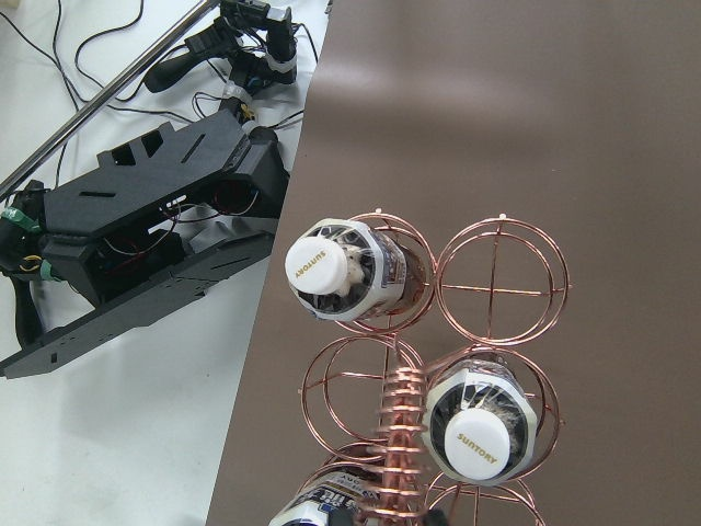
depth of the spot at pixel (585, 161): 534 mm
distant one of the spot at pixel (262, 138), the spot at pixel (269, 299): The spot at pixel (262, 138)
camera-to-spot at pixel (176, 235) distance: 711 mm
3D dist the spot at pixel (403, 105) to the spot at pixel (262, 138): 206 mm
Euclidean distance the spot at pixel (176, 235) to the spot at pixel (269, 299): 210 mm
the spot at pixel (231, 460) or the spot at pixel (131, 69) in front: The spot at pixel (231, 460)
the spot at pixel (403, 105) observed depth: 577 mm
